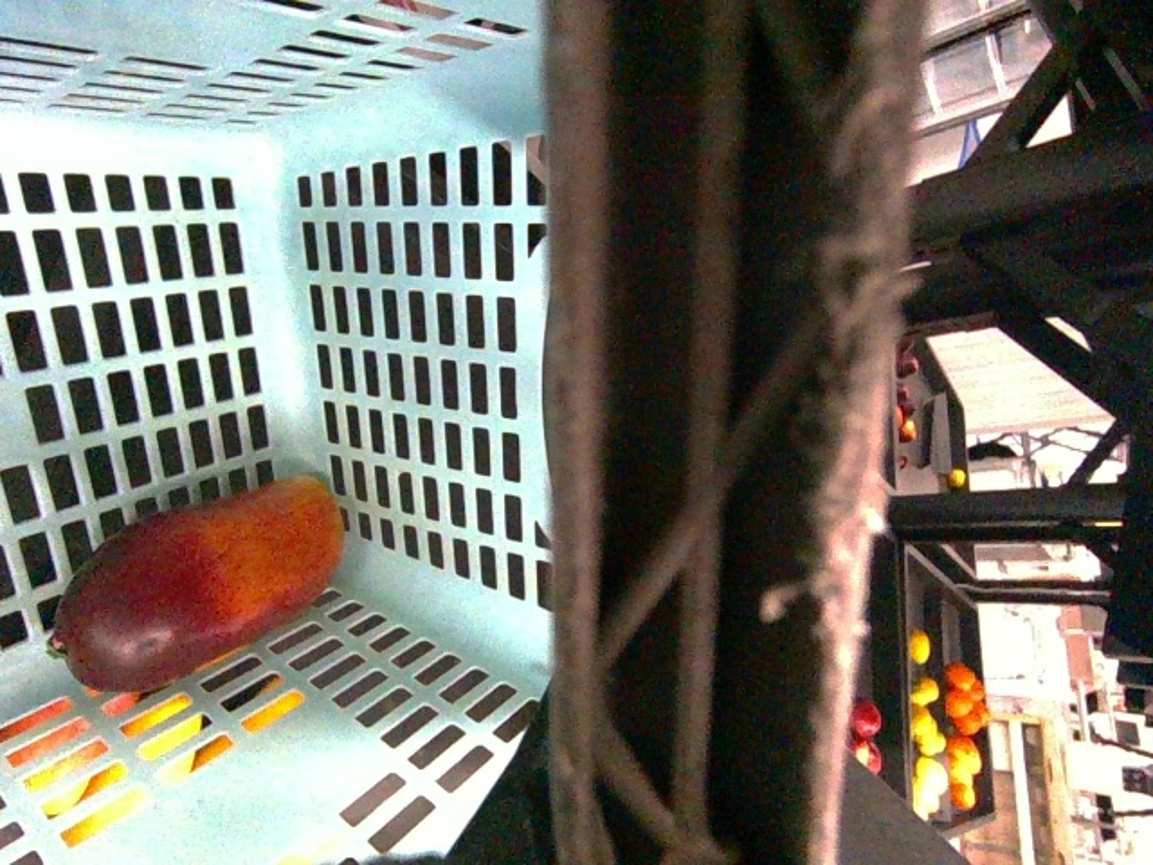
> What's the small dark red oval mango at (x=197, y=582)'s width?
5.9 centimeters
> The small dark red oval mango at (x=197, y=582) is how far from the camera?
26.6 centimeters
